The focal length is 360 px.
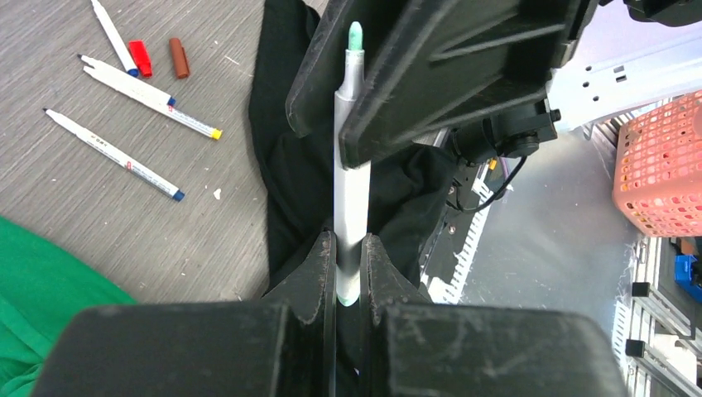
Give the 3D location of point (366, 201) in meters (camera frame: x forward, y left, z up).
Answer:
(0.126, -0.005, 0.000)

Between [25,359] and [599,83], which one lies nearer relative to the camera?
[25,359]

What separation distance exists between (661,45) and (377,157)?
15.80 inches

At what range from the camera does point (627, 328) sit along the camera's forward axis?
2.088 feet

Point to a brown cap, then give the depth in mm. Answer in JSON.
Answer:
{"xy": [180, 58], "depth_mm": 357}

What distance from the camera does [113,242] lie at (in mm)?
306

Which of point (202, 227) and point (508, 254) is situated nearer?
point (202, 227)

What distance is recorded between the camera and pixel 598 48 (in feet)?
1.230

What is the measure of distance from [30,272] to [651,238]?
38.97 inches

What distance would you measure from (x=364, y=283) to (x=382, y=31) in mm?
79

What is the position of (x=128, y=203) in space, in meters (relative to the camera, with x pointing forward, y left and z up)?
(0.318, 0.199, -0.002)

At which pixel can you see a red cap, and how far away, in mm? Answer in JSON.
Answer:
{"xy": [141, 58], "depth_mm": 340}

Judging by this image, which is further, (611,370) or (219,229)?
(219,229)

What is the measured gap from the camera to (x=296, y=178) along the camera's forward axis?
1.255ft

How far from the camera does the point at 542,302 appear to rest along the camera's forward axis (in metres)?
0.543

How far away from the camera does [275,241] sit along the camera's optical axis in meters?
0.365

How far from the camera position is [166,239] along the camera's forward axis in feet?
1.071

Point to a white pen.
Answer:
(353,177)

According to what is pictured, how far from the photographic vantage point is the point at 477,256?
1.636ft

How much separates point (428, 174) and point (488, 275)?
200 millimetres
